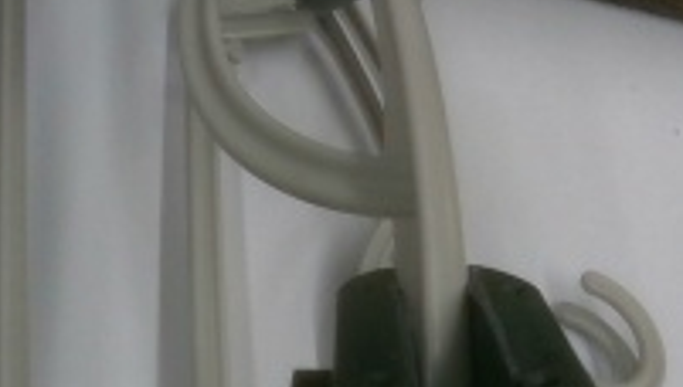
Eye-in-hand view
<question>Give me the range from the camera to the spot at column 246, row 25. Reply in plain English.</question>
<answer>Around 31.9cm.</answer>
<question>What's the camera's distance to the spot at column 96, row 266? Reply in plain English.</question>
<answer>It's 25.7cm away.</answer>
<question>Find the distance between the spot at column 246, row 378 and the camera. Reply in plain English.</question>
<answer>25.5cm, roughly.</answer>
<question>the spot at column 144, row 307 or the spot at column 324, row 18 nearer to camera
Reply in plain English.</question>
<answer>The spot at column 144, row 307 is in front.</answer>
